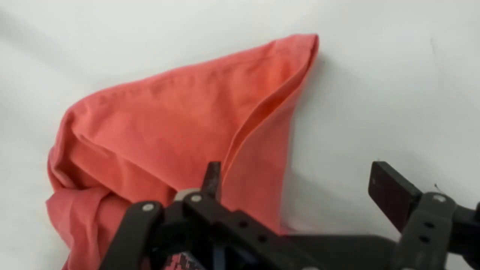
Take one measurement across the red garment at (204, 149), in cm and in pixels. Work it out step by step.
Physical size ≈ 20.6 cm
Endpoints: (51, 182), (288, 132)
Size in pixels = √((288 - 51)² + (182 - 132)²) = 242 px
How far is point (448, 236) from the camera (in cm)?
8.6
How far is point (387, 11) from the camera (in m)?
0.165
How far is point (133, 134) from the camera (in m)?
0.214
